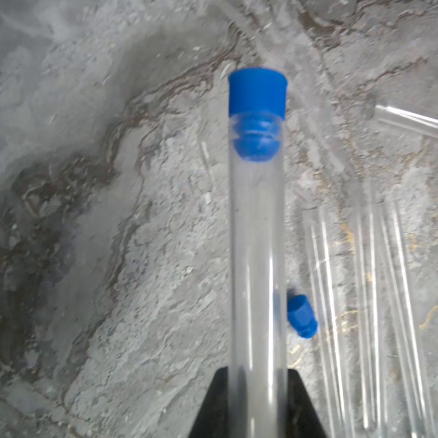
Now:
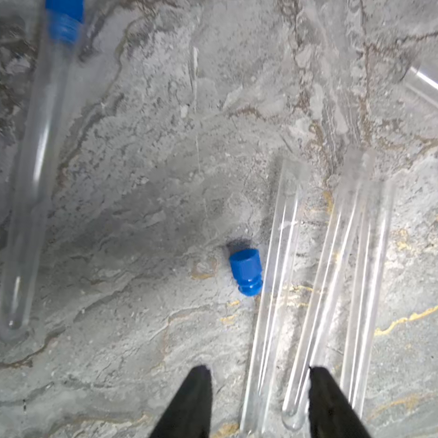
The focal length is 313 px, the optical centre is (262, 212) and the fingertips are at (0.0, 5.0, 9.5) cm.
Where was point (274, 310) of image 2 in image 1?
[333, 341]
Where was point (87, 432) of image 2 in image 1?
out of view
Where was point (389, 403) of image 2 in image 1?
out of view
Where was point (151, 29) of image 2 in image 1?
[161, 138]
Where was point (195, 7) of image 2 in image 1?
[194, 109]
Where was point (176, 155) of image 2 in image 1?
[211, 237]
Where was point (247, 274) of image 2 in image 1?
[303, 320]
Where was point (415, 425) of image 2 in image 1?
out of view
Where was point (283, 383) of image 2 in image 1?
[357, 404]
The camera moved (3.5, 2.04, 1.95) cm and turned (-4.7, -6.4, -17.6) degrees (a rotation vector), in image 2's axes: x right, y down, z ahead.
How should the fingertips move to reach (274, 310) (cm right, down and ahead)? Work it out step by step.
Same point in image 1: (333, 341)
Lens distortion: small
With the camera's turn undone = (333, 341) rotated by (4.7, 6.4, 17.6) degrees = (329, 335)
Parallax in x = 329 - 274 = 55 px
Pixels from centre = 329 - 262 = 67 px
Depth = (focal length * move right - pixels from centre * move ahead) / parallax = (313 * 3.5 - 67 * 1.95) / 55 = (1095.5 - 130.65) / 55 = 964.85 / 55 = 17.5 cm
Right of the camera ~ 0.7 cm
Down from the camera ~ 5.2 cm
From the fingertips = (right, down, depth) - fingertips = (0.7, 5.2, 17.5) - (0.0, 5.0, 9.5) = (0.7, 0.2, 8.0) cm
Between the fingers? no
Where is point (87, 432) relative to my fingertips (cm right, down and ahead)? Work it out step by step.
Same point in image 1: out of view, so can't triangulate
Depth ~ 17.1 cm
Right of the camera ~ -9.6 cm
Down from the camera ~ 11.3 cm
From the fingertips = (right, down, depth) - fingertips = (-9.6, 11.3, 17.1) - (0.0, 5.0, 9.5) = (-9.6, 6.3, 7.6) cm
Between the fingers? no
